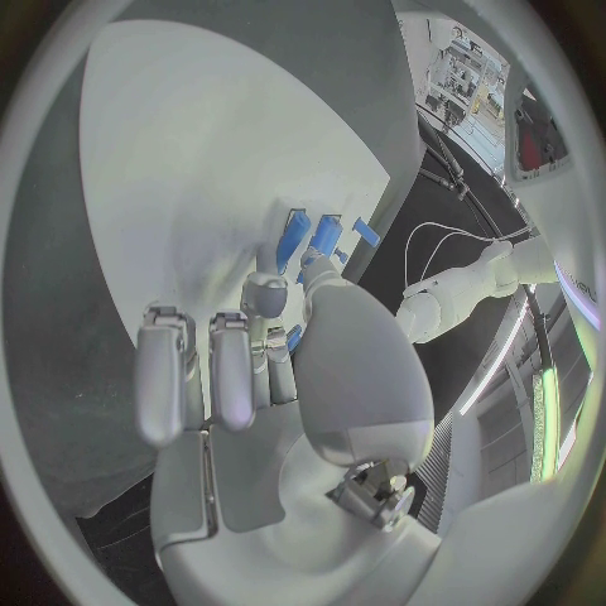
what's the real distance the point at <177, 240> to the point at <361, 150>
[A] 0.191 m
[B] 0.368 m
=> [A] 0.191 m
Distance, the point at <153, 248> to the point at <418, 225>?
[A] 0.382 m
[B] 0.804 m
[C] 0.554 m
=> [B] 0.804 m
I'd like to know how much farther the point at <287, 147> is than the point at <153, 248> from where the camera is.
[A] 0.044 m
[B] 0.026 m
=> [B] 0.026 m
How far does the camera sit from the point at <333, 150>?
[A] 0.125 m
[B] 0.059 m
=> [A] 0.125 m
